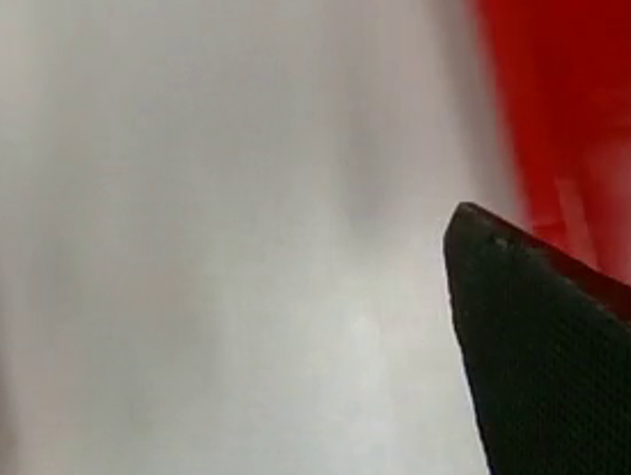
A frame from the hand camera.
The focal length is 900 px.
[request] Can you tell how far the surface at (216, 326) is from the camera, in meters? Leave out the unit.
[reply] 0.426
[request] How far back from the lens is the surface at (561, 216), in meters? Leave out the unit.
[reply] 0.393
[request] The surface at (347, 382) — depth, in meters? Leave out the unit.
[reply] 0.417
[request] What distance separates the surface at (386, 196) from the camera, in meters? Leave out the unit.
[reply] 0.411
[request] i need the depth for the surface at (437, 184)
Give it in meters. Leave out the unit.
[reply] 0.407
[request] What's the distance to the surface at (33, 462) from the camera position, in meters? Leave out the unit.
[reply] 0.446
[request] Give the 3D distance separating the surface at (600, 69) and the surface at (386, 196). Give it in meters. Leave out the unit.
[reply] 0.102
